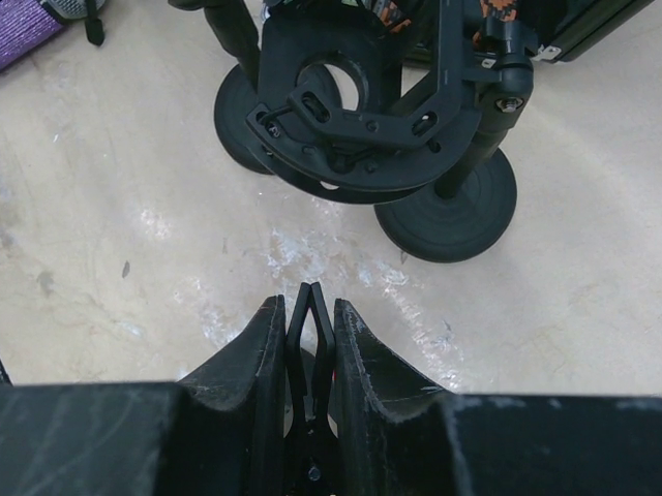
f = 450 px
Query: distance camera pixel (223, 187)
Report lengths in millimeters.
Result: approximately 386 millimeters
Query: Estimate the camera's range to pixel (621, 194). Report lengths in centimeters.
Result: approximately 35.2 centimeters
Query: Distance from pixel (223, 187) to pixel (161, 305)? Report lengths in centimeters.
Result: approximately 11.4 centimeters
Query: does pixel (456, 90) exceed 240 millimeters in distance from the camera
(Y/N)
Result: N
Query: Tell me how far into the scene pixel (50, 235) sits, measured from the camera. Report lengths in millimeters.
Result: approximately 396 millimeters
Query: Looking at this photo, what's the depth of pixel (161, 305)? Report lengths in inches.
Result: approximately 14.8 inches
